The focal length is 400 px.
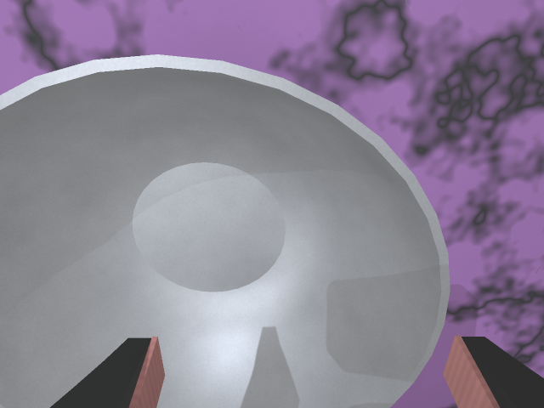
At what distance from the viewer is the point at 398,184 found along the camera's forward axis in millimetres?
126

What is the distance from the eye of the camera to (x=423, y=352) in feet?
0.501

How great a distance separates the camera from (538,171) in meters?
0.191

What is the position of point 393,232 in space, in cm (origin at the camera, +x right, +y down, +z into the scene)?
(4.7, 1.1, 15.5)

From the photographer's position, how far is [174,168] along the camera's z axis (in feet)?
0.596

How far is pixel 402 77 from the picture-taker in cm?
16.9

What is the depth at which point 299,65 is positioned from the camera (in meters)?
0.166

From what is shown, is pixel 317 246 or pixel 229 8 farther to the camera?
pixel 317 246

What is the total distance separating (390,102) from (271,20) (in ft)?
0.201

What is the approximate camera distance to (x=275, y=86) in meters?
0.104

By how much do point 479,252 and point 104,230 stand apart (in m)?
0.194

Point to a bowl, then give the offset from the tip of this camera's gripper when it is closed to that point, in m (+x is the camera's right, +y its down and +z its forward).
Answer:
[210, 239], offset (-0.040, -0.023, 0.093)

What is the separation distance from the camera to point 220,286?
215 millimetres

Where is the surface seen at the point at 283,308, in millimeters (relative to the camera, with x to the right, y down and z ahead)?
(6, 55, 212)

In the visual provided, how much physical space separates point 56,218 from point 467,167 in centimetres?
18.9

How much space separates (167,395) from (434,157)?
6.96 inches

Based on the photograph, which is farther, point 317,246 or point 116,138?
point 317,246
